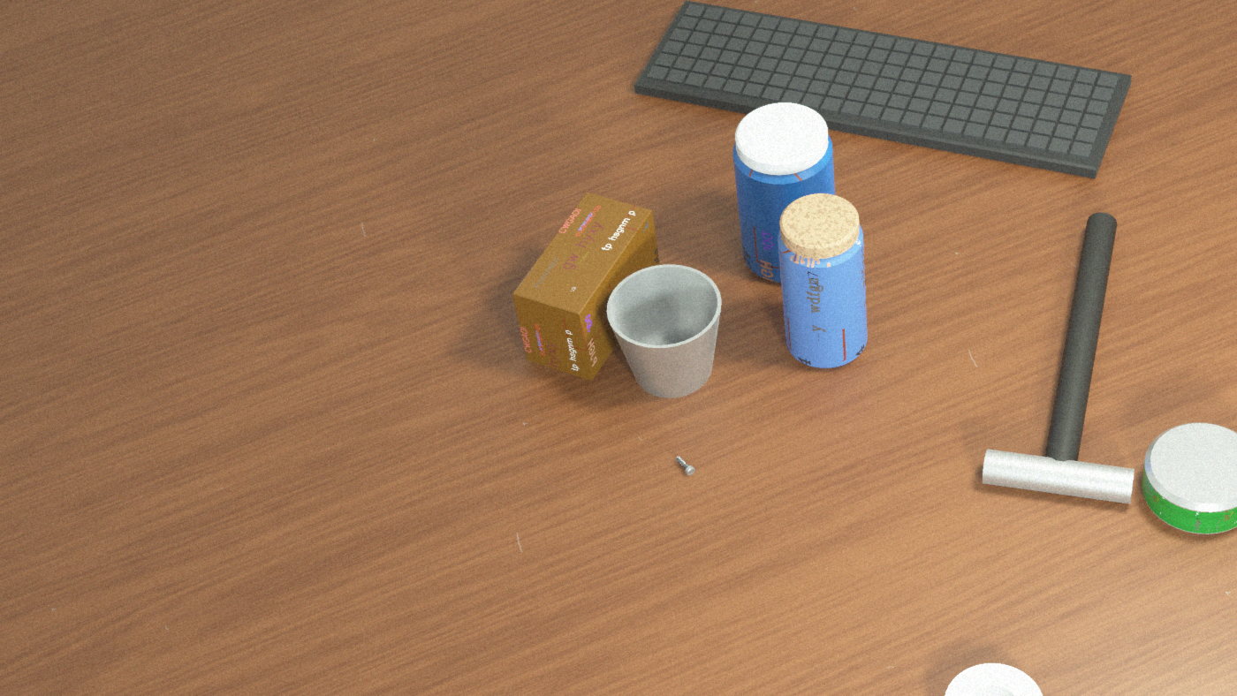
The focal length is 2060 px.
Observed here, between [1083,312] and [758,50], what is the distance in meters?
0.446

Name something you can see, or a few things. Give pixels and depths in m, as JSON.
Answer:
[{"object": "box", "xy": [582, 283], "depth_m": 1.660}, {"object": "can", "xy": [1193, 478], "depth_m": 1.517}]

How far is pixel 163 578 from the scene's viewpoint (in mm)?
1611

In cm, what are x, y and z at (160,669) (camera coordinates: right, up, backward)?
(-34.5, -24.2, -155.2)

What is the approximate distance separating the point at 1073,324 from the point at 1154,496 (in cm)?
18.1

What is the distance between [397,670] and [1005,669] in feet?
1.454

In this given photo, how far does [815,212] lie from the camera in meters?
1.598

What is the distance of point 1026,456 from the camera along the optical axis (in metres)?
1.561

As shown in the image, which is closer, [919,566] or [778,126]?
[919,566]

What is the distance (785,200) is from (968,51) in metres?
0.332

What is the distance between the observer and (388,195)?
1.881m

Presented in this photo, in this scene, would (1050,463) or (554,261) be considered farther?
(554,261)

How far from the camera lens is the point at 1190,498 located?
1505mm

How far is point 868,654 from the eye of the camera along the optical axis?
148.8 centimetres

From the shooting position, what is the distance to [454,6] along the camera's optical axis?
2.059 metres

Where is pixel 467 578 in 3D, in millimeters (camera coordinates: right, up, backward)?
(-115, -177, -1576)

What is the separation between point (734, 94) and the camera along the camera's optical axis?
6.225 feet
